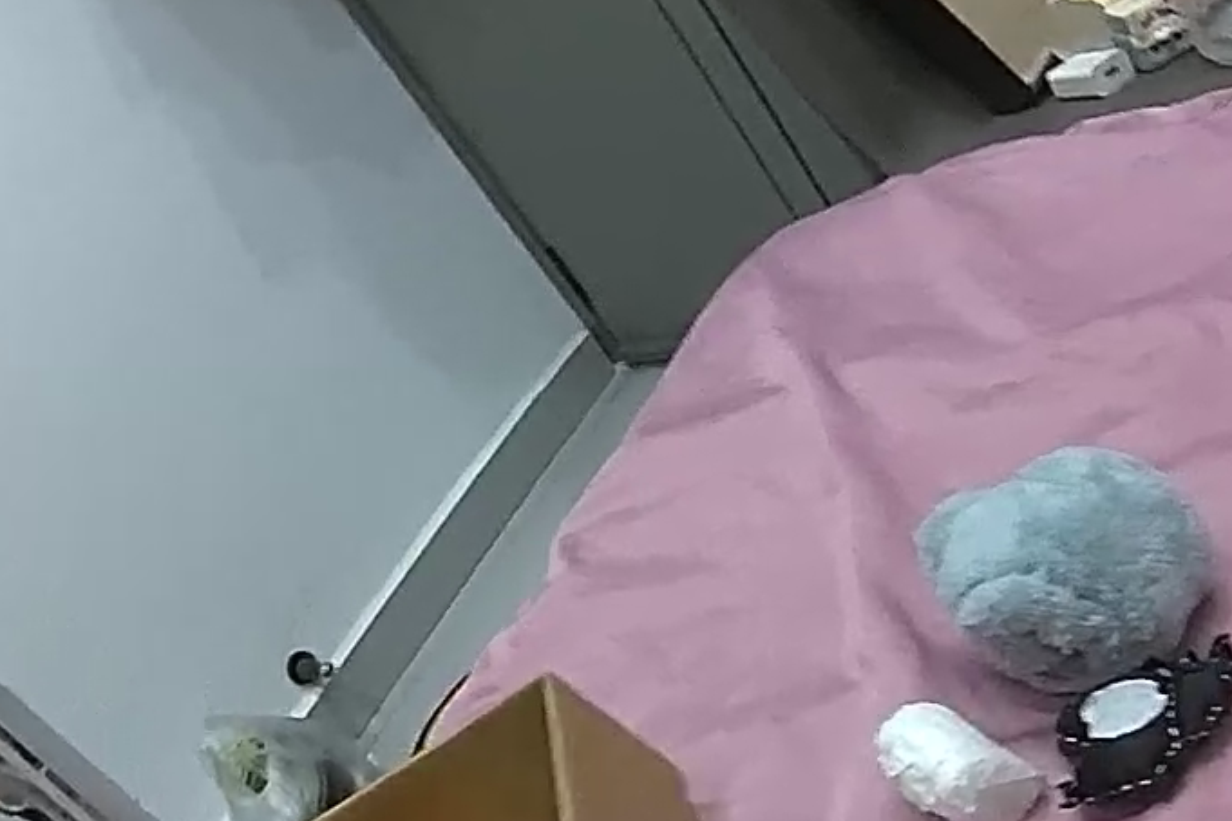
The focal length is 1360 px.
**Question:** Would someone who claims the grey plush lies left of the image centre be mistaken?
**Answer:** Yes.

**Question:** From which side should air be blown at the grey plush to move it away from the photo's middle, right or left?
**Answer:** Left.

